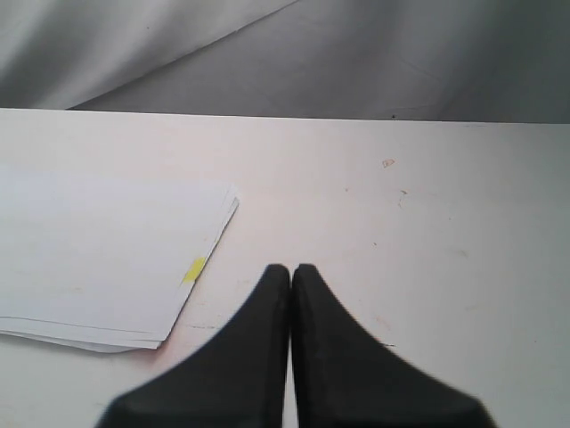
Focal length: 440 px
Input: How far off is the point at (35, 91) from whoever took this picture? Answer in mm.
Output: 967 millimeters
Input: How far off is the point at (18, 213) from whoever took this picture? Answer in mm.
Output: 462 millimeters
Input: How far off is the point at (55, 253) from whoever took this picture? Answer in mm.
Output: 407 millimeters
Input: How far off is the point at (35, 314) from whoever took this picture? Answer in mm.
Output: 345 millimeters
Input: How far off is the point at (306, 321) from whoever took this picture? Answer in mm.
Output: 86 millimeters
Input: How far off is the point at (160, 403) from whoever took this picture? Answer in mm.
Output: 54 millimeters
